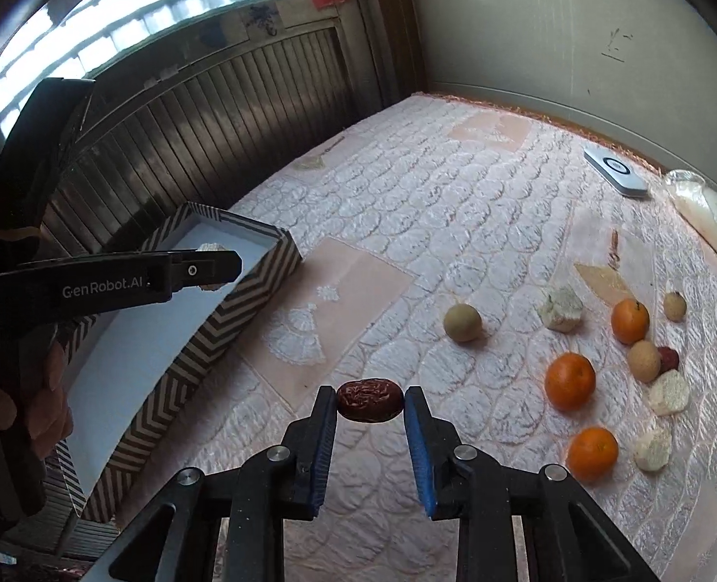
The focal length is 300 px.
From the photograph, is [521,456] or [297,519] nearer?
[297,519]

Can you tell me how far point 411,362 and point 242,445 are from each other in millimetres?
129

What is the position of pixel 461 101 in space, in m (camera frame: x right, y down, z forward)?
(0.190, -0.366, 0.467)

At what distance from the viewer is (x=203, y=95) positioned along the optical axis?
35.5cm

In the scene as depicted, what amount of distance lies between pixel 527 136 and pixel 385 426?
1.414 ft

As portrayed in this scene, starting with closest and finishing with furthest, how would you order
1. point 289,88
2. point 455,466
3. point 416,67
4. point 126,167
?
point 455,466
point 126,167
point 289,88
point 416,67

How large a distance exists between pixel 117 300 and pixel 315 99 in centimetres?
59.3

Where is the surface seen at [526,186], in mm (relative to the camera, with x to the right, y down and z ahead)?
(178, -116, 275)

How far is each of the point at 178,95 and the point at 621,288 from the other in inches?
23.31

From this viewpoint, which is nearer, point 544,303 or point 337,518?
point 337,518

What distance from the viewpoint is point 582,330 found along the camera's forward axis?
171 millimetres

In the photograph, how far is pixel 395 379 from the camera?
18.3 cm

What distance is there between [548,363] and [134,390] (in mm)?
351

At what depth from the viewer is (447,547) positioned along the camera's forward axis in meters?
0.112

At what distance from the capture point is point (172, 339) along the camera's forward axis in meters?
0.247

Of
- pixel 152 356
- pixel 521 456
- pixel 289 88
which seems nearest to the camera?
pixel 521 456

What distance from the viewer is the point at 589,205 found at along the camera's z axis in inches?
9.61

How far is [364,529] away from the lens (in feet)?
0.420

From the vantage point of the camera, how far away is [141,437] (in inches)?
6.60

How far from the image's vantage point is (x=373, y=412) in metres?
0.113

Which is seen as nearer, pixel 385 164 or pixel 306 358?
pixel 306 358

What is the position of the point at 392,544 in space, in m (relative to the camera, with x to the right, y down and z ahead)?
(0.018, 0.137, 0.119)

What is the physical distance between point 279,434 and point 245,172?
1.528 feet
